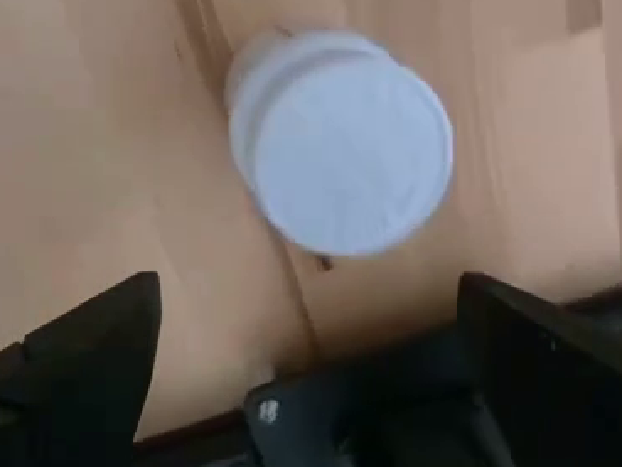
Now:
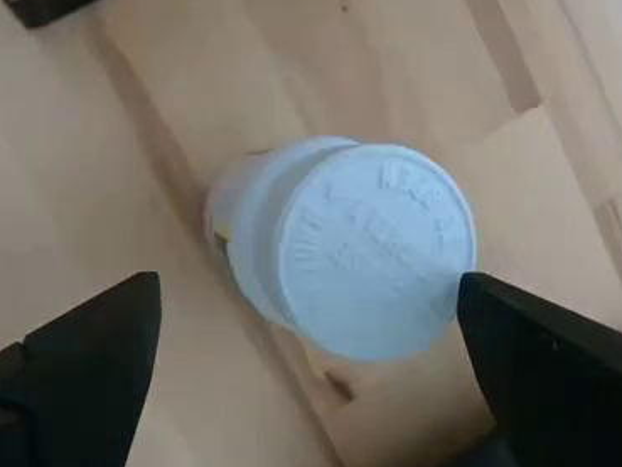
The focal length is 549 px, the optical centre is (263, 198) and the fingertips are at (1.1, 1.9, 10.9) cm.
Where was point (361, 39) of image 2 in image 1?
out of view
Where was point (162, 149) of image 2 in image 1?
[194, 0]
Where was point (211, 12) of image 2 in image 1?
out of view
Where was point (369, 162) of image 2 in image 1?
[362, 83]
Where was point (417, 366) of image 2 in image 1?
[401, 251]
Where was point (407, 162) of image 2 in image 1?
[399, 88]
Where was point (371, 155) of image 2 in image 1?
[360, 74]
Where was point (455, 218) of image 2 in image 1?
[436, 144]
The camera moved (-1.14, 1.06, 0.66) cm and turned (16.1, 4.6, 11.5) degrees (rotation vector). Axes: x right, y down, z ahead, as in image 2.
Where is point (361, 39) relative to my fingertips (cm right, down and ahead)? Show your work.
In image 1: out of view, so can't triangulate
Depth ≈ 19.5 cm
Right of the camera = (x - centre x) · depth / focal length = (361 - 263) · 19.5 / 549 = 3.5 cm
Down from the camera = (y - centre y) · depth / focal length = (39 - 198) · 19.5 / 549 = -5.6 cm
From the fingertips = (right, down, depth) - fingertips = (3.5, -5.6, 19.5) - (1.1, 1.9, 10.9) = (2.4, -7.5, 8.6) cm
Between the fingers? no
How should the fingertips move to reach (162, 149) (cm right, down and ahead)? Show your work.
In image 1: (194, 0)
Lens distortion: small
Without the rotation = (194, 0) rotated by (-16.1, -4.6, -11.5) degrees = (132, 181)
Disparity in y = 181 - 149 = 32 px
Pixels from centre = 181 - 198 = -17 px
Depth = (focal length · move down - pixels from centre · move ahead) / disparity = (549 · 1.06 - (-17) · 0.66) / 32 = (581.94 - (-11.22)) / 32 = 593.16 / 32 = 18.5 cm
Right of the camera = (x - centre x) · depth / focal length = (162 - 263) · 18.5 / 549 = -3.4 cm
Down from the camera = (y - centre y) · depth / focal length = (149 - 198) · 18.5 / 549 = -1.7 cm
From the fingertips = (right, down, depth) - fingertips = (-3.4, -1.7, 18.5) - (1.1, 1.9, 10.9) = (-4.5, -3.6, 7.6) cm
Between the fingers? no
